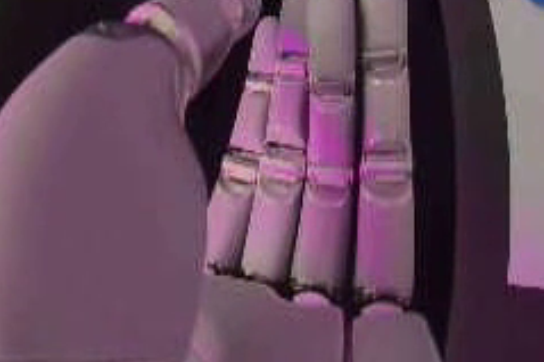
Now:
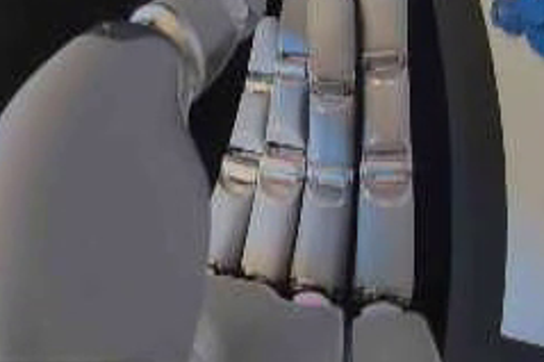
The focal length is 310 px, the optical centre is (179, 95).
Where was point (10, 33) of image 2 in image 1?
[13, 18]
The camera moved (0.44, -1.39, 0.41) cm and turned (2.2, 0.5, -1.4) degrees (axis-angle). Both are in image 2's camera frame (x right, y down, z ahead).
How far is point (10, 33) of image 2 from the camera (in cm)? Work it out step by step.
Match in image 1: (13, 18)
Lens distortion: too large to triangulate
Estimated depth ~ 84.4 cm
